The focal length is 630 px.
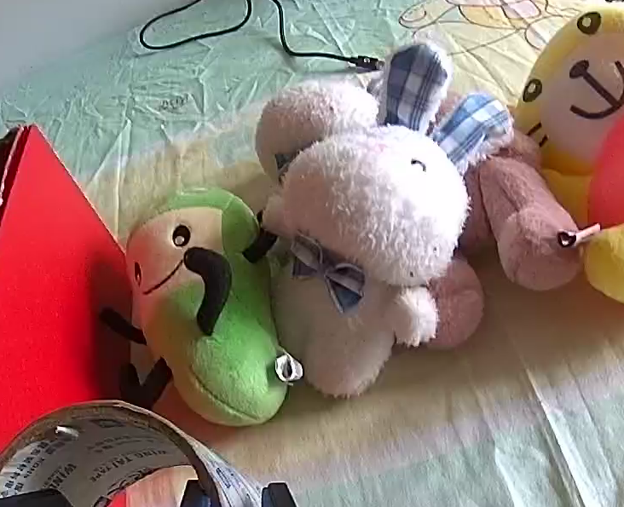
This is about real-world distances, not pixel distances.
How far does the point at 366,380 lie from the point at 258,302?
0.064 metres

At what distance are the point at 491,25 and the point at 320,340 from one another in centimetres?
34.9

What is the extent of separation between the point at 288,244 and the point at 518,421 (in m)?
0.143

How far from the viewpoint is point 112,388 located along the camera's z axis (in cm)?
33.2

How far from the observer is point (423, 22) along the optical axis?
53.7cm

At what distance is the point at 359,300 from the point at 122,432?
0.150m

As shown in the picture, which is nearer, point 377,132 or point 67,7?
point 377,132

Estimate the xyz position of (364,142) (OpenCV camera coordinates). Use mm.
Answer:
(23, -49, 278)

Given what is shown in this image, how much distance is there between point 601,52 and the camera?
30.5 centimetres

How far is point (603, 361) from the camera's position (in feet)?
0.932

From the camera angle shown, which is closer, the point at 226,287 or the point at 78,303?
the point at 226,287

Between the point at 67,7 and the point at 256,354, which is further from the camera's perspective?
the point at 67,7

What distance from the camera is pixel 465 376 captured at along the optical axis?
0.986 ft

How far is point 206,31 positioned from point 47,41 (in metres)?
0.220

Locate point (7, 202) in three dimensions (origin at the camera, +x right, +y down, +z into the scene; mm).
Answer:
(-144, -28, 280)

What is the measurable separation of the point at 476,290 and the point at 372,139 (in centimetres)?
8.6

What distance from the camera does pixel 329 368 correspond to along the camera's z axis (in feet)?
0.973

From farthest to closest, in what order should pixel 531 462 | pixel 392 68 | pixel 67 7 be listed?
pixel 67 7 > pixel 392 68 > pixel 531 462

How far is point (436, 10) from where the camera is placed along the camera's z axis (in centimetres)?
54.5

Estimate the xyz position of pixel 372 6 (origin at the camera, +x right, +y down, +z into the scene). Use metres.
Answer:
(0.063, -0.239, 0.581)

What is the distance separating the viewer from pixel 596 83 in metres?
0.302

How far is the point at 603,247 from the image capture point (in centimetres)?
25.7

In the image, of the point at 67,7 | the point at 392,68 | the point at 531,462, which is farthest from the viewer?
the point at 67,7
